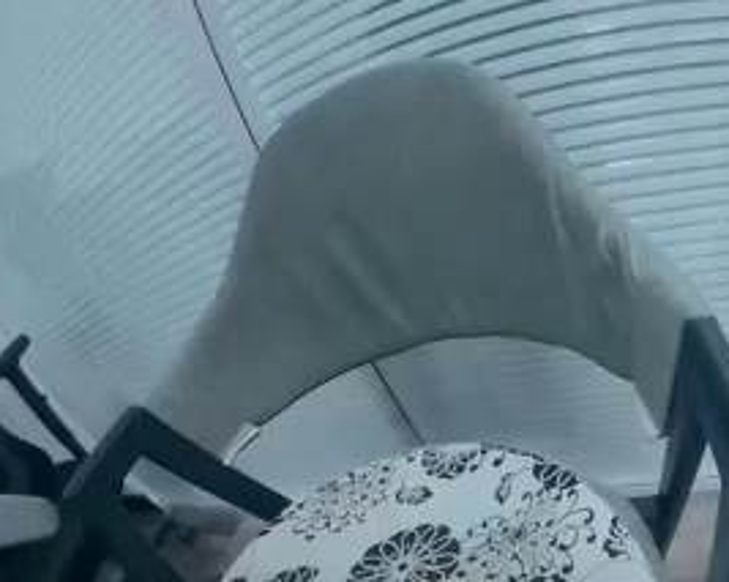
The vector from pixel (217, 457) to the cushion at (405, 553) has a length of 23.9 cm.
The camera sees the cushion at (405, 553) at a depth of 29.1 cm.
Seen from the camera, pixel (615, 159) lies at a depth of 39.4 cm.
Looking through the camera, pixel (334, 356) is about 47.0 cm away.
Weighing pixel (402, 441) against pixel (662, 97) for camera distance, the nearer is pixel (662, 97).
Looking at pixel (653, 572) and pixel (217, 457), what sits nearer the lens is pixel (653, 572).
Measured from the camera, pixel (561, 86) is 39.1 cm away.
